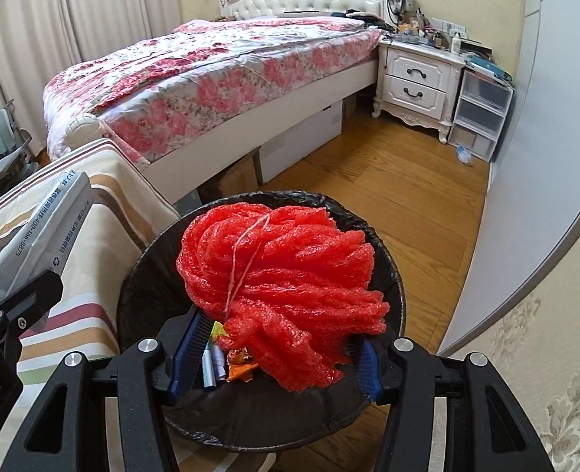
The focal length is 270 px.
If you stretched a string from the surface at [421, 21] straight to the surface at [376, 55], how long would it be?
approximately 19.7 inches

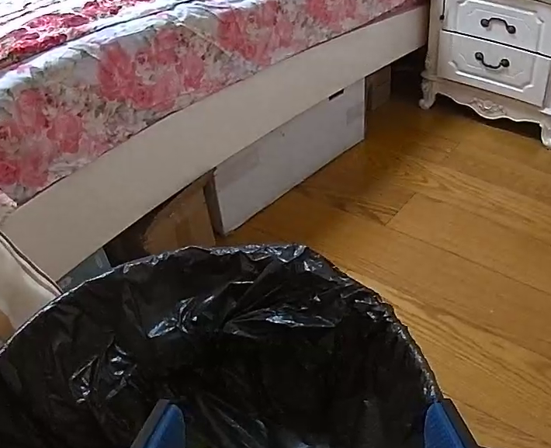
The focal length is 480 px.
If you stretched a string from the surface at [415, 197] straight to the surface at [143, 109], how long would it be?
approximately 31.0 inches

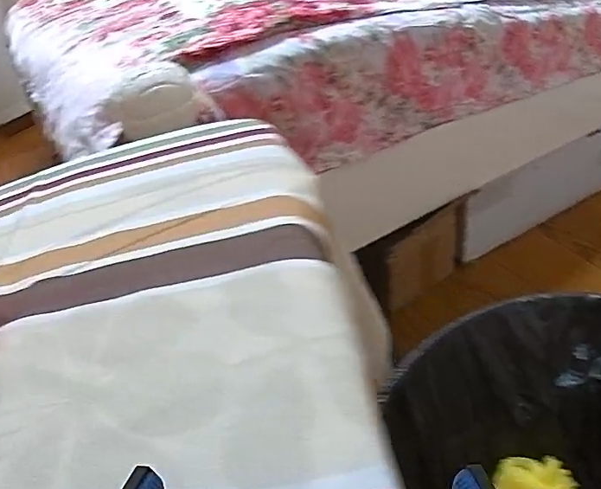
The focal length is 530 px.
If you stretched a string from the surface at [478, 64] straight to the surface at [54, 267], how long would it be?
approximately 30.6 inches

